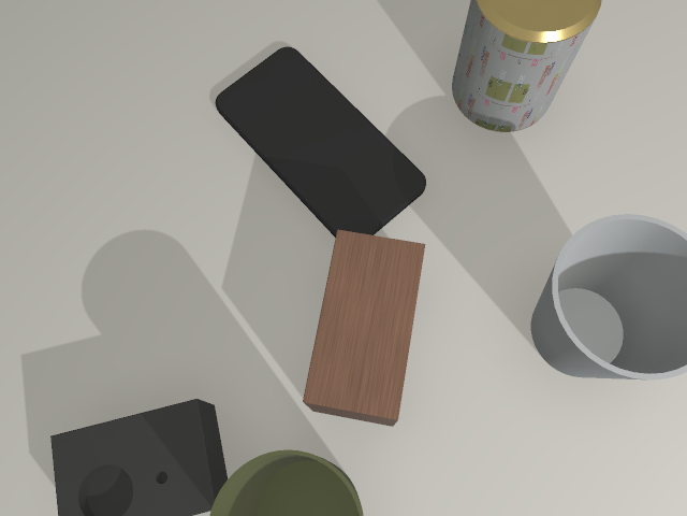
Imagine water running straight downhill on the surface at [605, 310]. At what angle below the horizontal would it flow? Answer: 1°
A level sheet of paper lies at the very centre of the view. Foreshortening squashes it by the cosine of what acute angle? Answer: 18°
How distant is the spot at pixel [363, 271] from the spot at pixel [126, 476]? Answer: 0.18 m
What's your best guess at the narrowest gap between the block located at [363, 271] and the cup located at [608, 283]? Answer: 0.07 m
